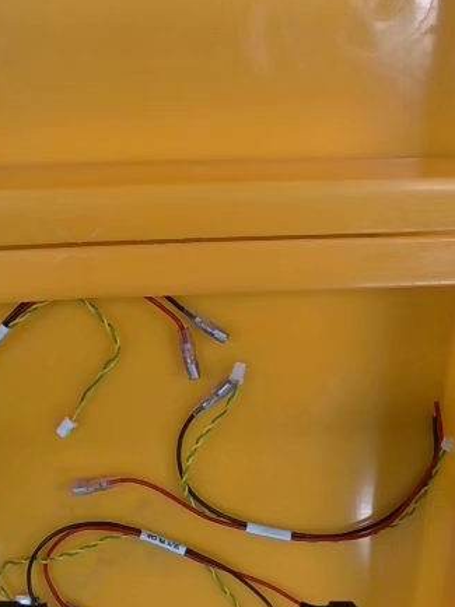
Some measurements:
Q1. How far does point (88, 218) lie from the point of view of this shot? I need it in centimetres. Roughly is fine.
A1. 15

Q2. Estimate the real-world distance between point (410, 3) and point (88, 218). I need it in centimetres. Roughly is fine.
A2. 14

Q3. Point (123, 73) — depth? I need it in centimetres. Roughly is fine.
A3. 20

